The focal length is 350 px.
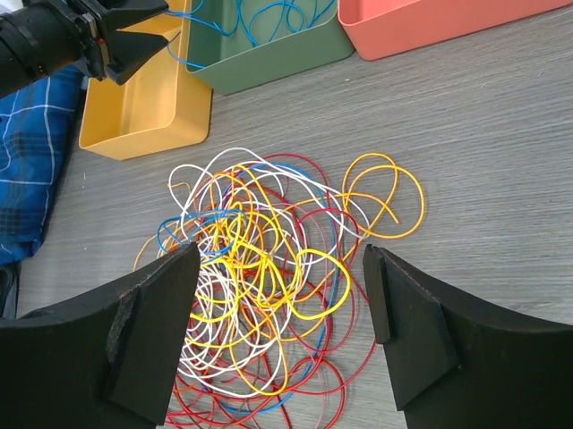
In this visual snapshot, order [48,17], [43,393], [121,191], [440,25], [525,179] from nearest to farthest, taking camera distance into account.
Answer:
[43,393]
[525,179]
[440,25]
[48,17]
[121,191]

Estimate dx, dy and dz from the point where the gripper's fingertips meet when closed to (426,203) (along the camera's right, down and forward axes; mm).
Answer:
(120, -27, 147)

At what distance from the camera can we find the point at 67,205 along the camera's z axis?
22.16 inches

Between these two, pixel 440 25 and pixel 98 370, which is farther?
pixel 440 25

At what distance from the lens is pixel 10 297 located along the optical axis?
0.579 meters

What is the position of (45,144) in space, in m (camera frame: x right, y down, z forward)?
(-0.382, -0.110, 0.545)

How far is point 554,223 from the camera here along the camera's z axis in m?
0.251

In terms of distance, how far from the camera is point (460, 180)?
28.7cm

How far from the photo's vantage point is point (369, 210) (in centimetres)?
31.9

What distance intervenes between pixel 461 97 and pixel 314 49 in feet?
0.472

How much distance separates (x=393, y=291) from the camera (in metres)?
0.117

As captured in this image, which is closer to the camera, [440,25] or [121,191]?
[440,25]

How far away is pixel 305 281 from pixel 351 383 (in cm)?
9.7

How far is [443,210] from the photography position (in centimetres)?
28.9

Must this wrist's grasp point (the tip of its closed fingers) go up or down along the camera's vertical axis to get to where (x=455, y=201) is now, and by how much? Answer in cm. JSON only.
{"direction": "up", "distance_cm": 2.8}

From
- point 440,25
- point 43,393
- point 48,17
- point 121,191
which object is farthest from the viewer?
point 121,191

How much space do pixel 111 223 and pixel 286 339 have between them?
12.58 inches

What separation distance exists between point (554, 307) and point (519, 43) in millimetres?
209

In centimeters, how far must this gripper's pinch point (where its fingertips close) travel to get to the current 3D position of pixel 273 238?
20.8

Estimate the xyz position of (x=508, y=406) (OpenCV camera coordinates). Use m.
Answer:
(0.038, 0.034, 0.060)

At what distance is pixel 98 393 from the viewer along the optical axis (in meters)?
0.074

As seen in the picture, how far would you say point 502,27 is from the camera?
0.291 metres

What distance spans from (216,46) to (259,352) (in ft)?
1.209

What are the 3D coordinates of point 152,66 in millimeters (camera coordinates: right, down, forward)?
(-201, -219, 517)

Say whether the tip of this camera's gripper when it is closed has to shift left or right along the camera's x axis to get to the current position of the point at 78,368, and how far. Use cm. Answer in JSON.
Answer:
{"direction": "left", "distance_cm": 3.7}

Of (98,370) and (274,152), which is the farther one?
(274,152)

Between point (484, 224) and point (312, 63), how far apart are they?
9.00 inches
